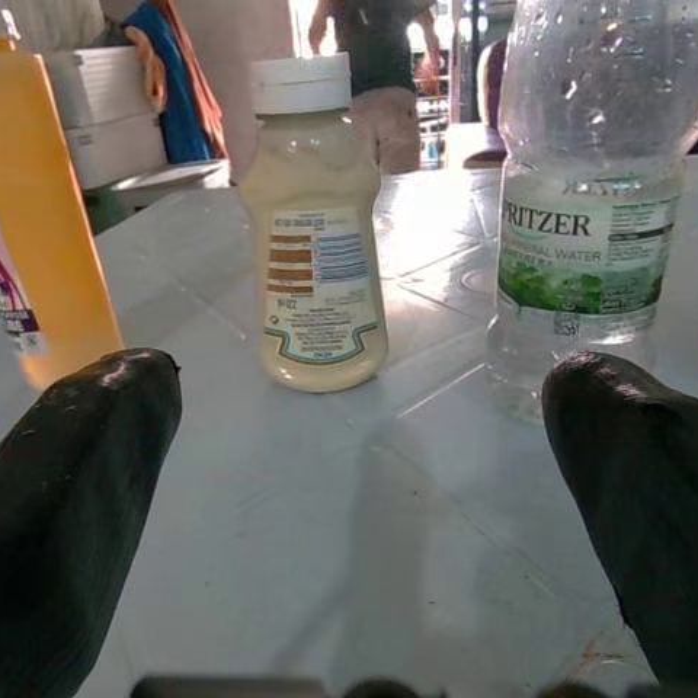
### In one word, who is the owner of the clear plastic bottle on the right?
Unknown

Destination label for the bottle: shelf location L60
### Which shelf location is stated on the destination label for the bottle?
Shelf location L60

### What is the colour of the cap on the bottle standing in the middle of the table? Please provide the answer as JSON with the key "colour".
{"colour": "white"}

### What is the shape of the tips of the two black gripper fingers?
Rounded and tapered

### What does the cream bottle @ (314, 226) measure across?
My estimate is 5.0 centimetres.

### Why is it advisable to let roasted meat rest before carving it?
Resting allows the juices to redistribute, so the meat remains moist when it is carved.

